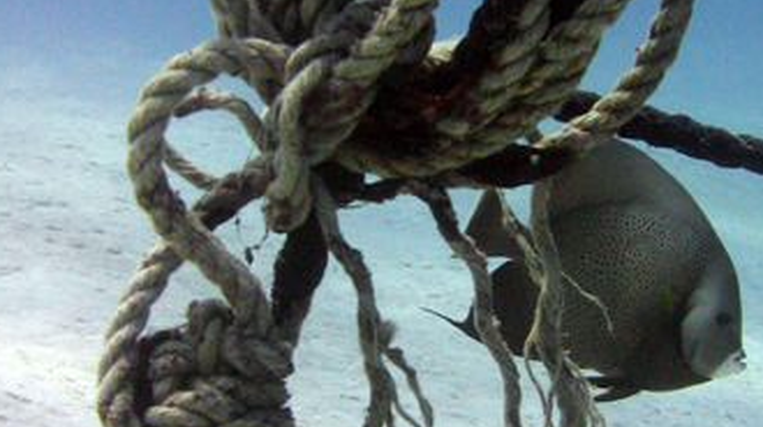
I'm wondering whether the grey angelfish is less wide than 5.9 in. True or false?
False

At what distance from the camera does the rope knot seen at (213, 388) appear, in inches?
26.2 in

